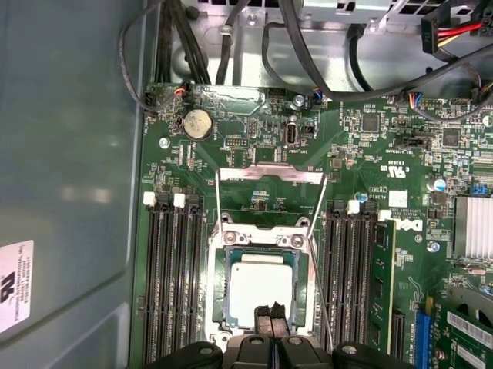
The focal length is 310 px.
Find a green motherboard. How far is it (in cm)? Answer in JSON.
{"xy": [263, 168], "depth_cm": 16.3}
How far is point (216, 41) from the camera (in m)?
0.24
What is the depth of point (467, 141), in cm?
21.6
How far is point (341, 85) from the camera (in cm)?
23.2
